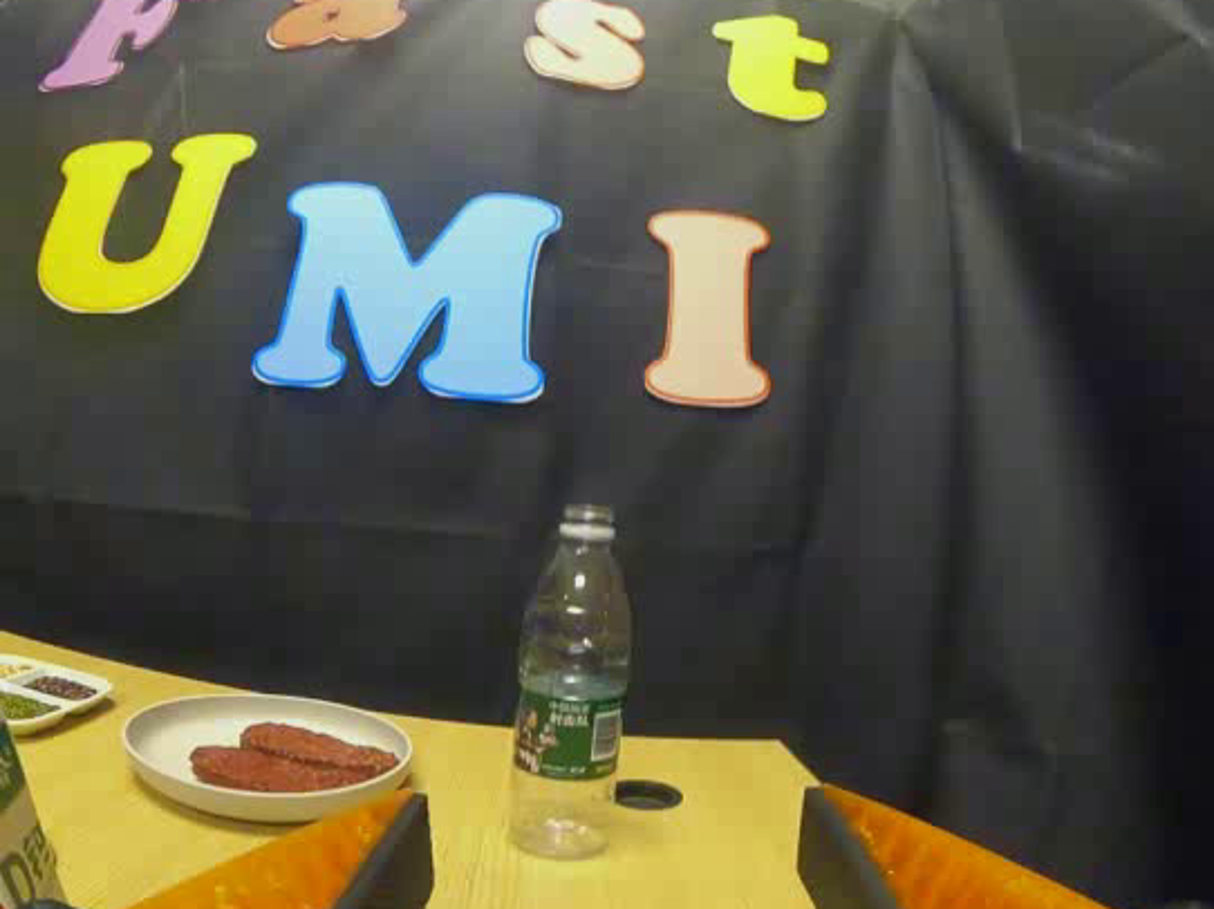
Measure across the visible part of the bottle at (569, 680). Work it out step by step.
Physical size: about 6.0 cm
Endpoints: (518, 674), (625, 687)
Size in pixels = sqrt((625 - 518)^2 + (687 - 674)^2) = 108 px
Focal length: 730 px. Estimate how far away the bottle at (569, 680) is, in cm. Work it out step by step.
Depth = focal length * physical size / size in pixels = 730 * 6.0 / 108 = 40.6 cm
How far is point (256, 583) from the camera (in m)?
0.759
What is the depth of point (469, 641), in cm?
80.0
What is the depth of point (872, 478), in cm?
86.5
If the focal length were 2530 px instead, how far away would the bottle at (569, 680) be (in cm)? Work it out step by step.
Depth = focal length * physical size / size in pixels = 2530 * 6.0 / 108 = 140.6 cm
